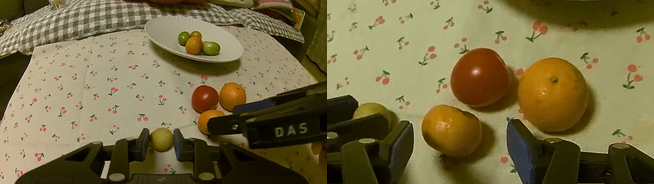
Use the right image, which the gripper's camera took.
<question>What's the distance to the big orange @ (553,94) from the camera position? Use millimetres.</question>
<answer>Approx. 157 millimetres</answer>
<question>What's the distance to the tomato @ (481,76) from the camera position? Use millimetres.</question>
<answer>Approx. 181 millimetres</answer>
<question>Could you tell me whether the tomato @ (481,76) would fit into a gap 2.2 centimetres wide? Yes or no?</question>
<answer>No</answer>
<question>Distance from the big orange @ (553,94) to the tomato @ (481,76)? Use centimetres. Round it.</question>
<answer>Approx. 4 centimetres</answer>
